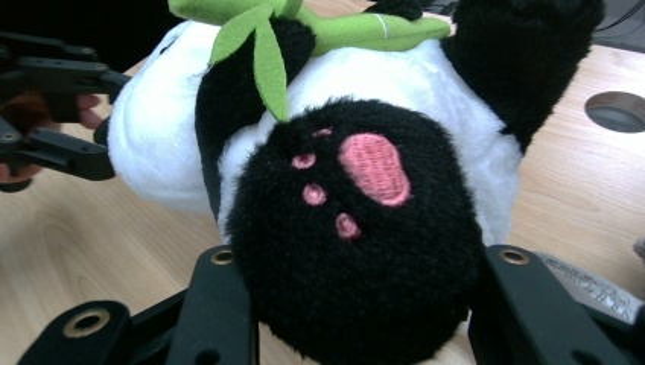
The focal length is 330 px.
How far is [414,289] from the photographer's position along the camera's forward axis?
0.057 metres

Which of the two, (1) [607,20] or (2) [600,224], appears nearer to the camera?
(2) [600,224]

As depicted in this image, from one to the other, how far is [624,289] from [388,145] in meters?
0.229

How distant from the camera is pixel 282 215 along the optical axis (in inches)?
2.53

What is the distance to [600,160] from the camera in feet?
0.830

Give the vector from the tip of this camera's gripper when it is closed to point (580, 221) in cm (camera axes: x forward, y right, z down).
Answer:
(11.7, 17.2, 2.1)

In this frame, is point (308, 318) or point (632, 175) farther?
point (632, 175)

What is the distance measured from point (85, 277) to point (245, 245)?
0.295 metres

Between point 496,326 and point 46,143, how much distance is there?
22.2cm

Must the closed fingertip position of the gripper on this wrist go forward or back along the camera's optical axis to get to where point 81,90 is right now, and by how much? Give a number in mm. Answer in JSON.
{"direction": "forward", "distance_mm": 116}

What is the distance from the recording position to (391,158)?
65mm

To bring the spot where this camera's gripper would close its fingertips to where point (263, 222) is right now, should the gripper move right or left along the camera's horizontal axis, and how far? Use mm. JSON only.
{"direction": "left", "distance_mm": 20}

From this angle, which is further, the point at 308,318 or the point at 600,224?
the point at 600,224

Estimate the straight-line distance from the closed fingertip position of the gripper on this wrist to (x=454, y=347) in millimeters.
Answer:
148

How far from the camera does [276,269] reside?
6.2 centimetres

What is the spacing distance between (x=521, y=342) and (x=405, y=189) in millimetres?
31

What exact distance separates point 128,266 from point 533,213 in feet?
1.069

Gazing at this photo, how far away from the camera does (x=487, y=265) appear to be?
7.1cm

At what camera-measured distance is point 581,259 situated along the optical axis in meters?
0.215

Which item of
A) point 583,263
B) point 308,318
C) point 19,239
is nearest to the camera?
point 308,318

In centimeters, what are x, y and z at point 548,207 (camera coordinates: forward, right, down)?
(23.9, 16.5, 1.9)

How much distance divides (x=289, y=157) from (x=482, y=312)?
0.176 feet

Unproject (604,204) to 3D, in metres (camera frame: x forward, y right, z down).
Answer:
(0.233, 0.201, 0.016)

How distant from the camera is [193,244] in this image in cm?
28.2

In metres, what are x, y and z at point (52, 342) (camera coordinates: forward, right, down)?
(0.052, -0.042, 0.025)

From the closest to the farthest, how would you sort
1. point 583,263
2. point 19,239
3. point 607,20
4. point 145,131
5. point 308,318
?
1. point 308,318
2. point 145,131
3. point 583,263
4. point 19,239
5. point 607,20

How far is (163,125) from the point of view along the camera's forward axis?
0.139m
